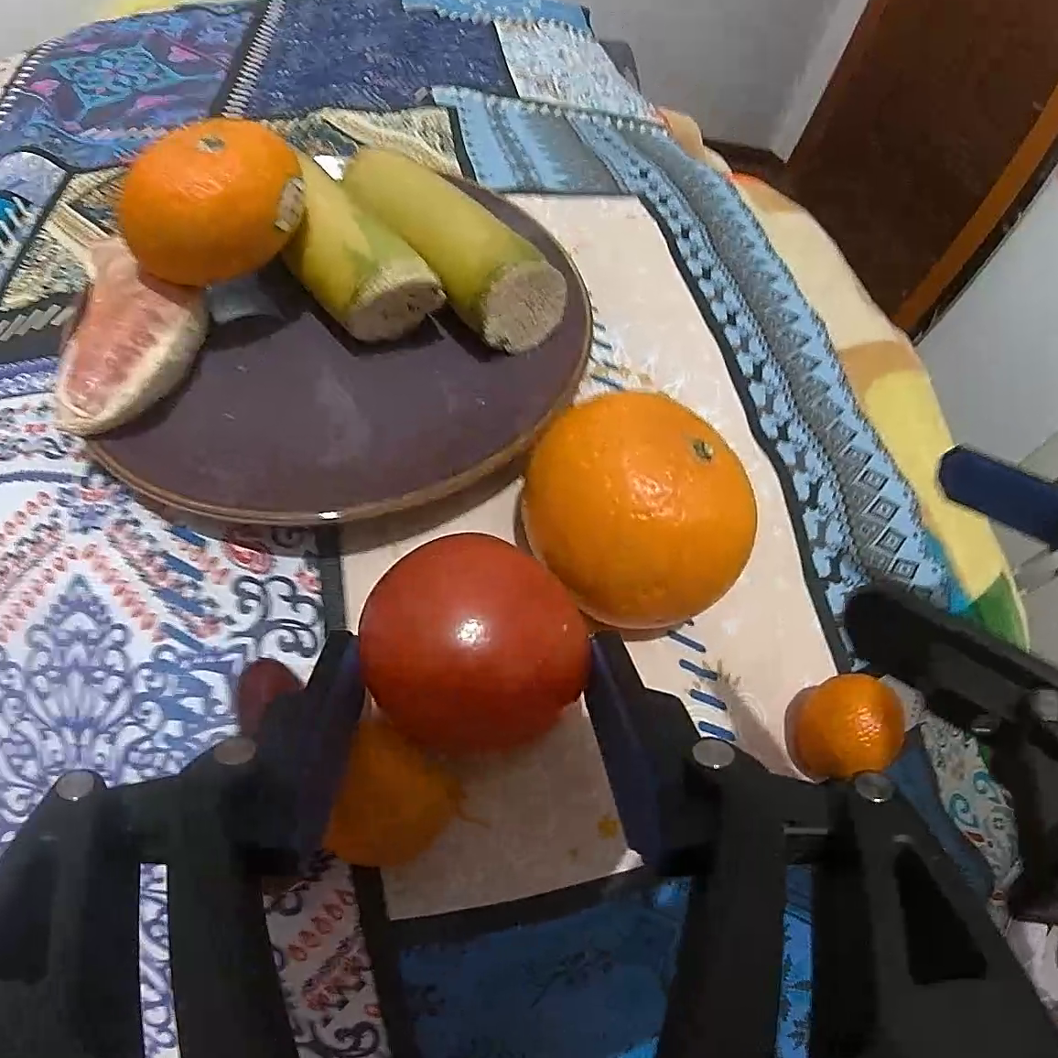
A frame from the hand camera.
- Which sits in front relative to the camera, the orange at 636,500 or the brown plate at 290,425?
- the orange
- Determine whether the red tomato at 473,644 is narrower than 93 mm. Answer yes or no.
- yes
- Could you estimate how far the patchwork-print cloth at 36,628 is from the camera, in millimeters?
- 122 mm
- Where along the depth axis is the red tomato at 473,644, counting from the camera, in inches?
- 4.1 in
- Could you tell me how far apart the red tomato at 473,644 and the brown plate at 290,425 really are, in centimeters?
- 9.9 cm
